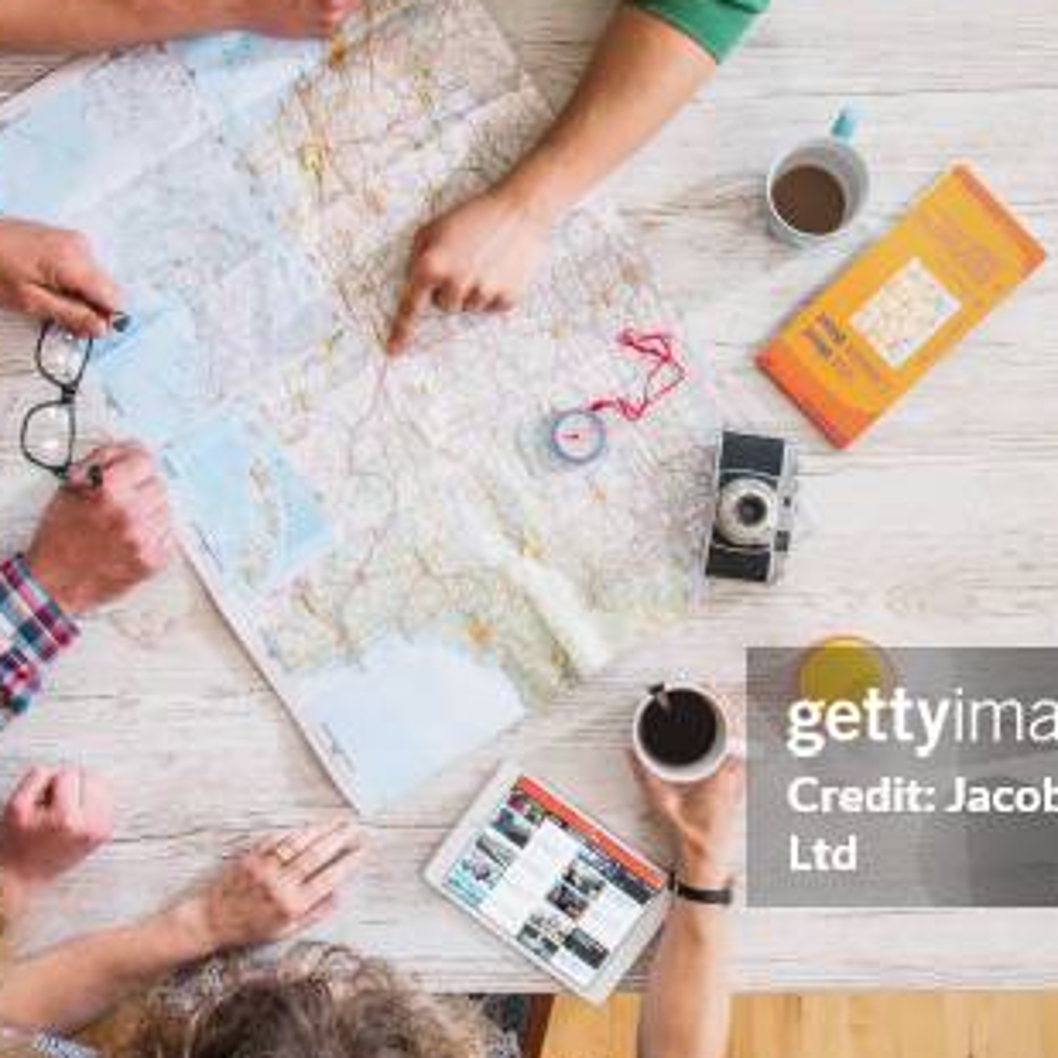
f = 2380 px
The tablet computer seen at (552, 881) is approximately 0.13m in width.
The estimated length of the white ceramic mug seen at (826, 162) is 0.13m.
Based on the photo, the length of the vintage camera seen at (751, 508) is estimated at 0.13m.
